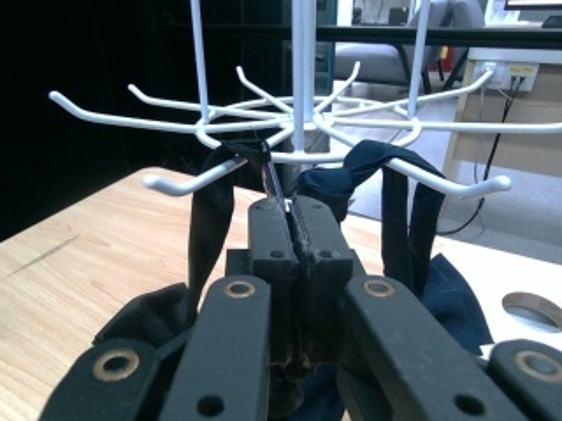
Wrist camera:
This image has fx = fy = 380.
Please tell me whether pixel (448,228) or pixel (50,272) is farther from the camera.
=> pixel (448,228)
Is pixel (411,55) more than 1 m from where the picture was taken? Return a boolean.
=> true
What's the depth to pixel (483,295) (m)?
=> around 0.37 m
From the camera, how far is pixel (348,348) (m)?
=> around 0.08 m
